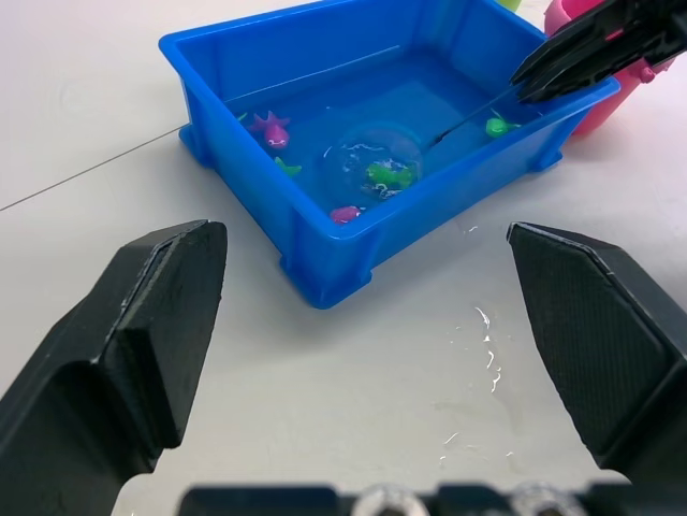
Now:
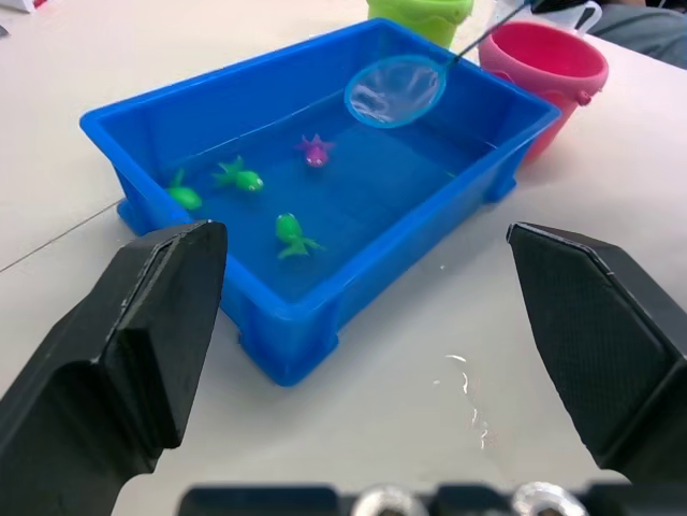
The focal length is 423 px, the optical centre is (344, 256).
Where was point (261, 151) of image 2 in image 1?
[322, 97]
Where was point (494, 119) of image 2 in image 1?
hidden
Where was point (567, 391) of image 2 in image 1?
on the gripper
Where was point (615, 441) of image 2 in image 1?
on the gripper
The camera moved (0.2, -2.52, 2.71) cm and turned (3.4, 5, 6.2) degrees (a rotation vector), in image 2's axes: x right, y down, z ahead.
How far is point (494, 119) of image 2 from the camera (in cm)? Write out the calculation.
In image 1: hidden, so can't triangulate
Depth by eye ≈ 32.7 cm
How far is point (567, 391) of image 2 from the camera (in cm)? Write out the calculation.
In image 1: it moves with the camera, so can't triangulate
Depth by eye ≈ 7.7 cm
